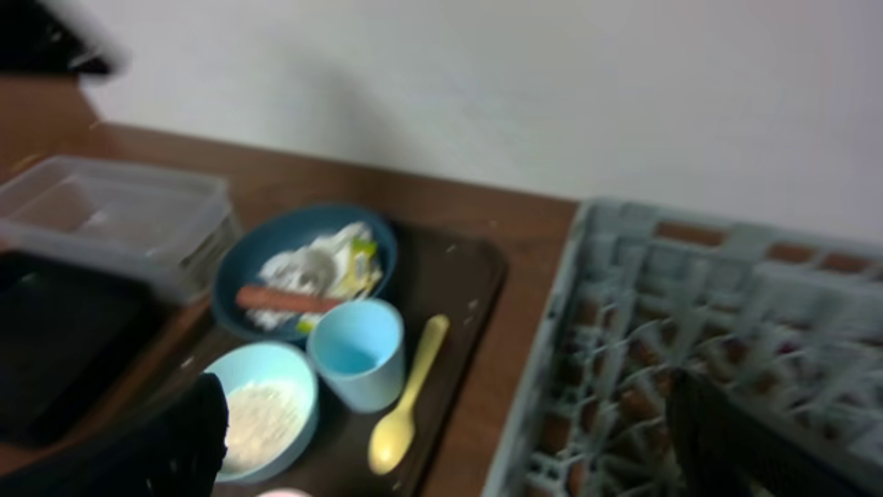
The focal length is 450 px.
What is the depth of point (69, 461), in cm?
6.0
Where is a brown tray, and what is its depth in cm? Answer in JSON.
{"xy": [451, 267], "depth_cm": 53.1}
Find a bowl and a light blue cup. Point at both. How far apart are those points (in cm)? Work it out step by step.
Bowl: at (268, 361), depth ≈ 41.3 cm
Light blue cup: at (356, 337), depth ≈ 40.8 cm
Difference across the image ≈ 8.6 cm
Depth difference = 41.3 − 40.8 = 0.5 cm
Distance = √(difference across the image² + depth difference²) = √(8.6² + 0.5²) = 8.6 cm
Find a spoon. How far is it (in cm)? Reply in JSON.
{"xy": [393, 430], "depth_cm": 38.8}
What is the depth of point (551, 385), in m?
0.390
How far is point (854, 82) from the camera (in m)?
0.392
